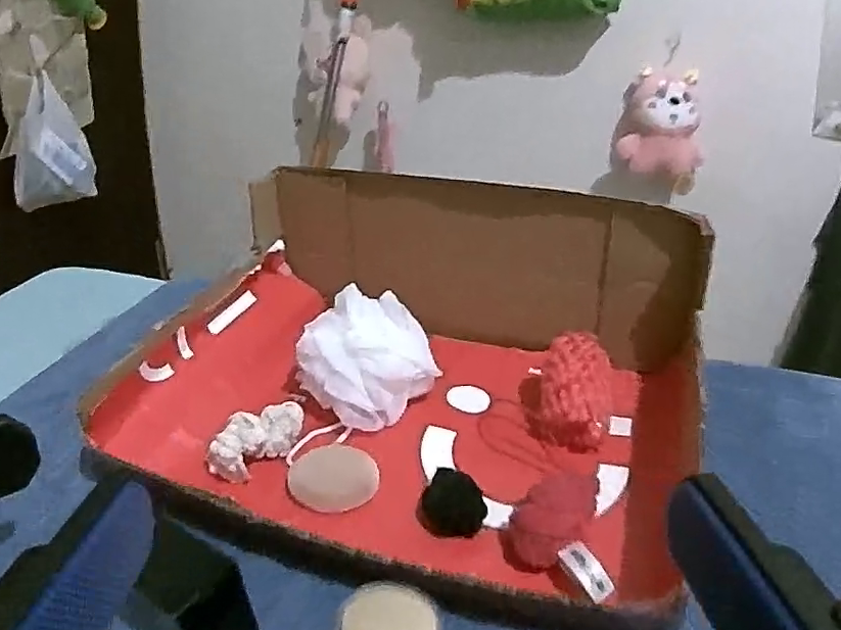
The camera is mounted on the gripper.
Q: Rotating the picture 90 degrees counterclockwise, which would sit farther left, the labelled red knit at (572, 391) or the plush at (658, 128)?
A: The plush.
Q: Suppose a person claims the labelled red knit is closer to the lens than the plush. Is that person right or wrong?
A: Right.
